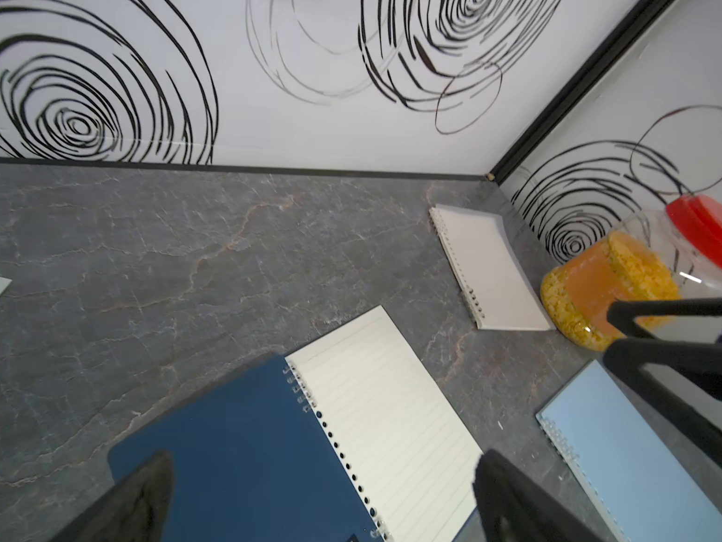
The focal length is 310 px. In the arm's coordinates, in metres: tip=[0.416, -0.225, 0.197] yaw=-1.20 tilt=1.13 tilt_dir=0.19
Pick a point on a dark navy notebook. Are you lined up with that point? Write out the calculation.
Dark navy notebook: pixel (266, 499)
Going straight down, the gripper lands at: (241, 498)
Offset right in the picture: about 0.019 m
Offset up in the picture: about 0.000 m
Picture right, in the arm's axes = (cos(yaw), sin(yaw)) = (cos(-1.20), sin(-1.20)) = (0.362, -0.932)
Picture up, in the arm's axes = (-sin(yaw), cos(yaw)) = (0.932, 0.362)
Move = offset right * picture right + offset up * picture up = 0.019 * (0.362, -0.932) + 0.000 * (0.932, 0.362) = (0.007, -0.018) m
Target = tip + move = (0.416, -0.225) + (0.007, -0.018) = (0.423, -0.243) m
Distance to move = sqrt(0.007^2 + (-0.018)^2) = 0.019 m
Lined up (within 0.02 m)? 0.019 < 0.02, so yes
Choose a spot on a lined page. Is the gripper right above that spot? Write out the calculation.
Lined page: pixel (409, 451)
Going straight down, the gripper lands at: (241, 498)
Offset right in the picture: about 0.155 m
Offset up in the picture: about 0.040 m
Picture right, in the arm's axes = (cos(yaw), sin(yaw)) = (cos(-1.20), sin(-1.20)) = (0.362, -0.932)
Picture up, in the arm's axes = (-sin(yaw), cos(yaw)) = (0.932, 0.362)
Move = offset right * picture right + offset up * picture up = 0.155 * (0.362, -0.932) + 0.040 * (0.932, 0.362) = (0.093, -0.130) m
Target = tip + move = (0.416, -0.225) + (0.093, -0.130) = (0.509, -0.355) m
Distance to move = sqrt(0.093^2 + (-0.130)^2) = 0.160 m
Lined up (within 0.02 m)? 0.160 >= 0.02, so no
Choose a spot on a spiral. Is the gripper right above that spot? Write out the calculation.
Spiral: pixel (83, 80)
Going straight down, the gripper lands at: (241, 498)
Offset right in the picture: about -0.223 m
Offset up in the picture: about 0.335 m
Picture right, in the arm's axes = (cos(yaw), sin(yaw)) = (cos(-1.20), sin(-1.20)) = (0.362, -0.932)
Picture up, in the arm's axes = (-sin(yaw), cos(yaw)) = (0.932, 0.362)
Move = offset right * picture right + offset up * picture up = -0.223 * (0.362, -0.932) + 0.335 * (0.932, 0.362) = (0.231, 0.329) m
Target = tip + move = (0.416, -0.225) + (0.231, 0.329) = (0.647, 0.104) m
Distance to move = sqrt(0.231^2 + 0.329^2) = 0.402 m
Lined up (within 0.02 m)? 0.402 >= 0.02, so no
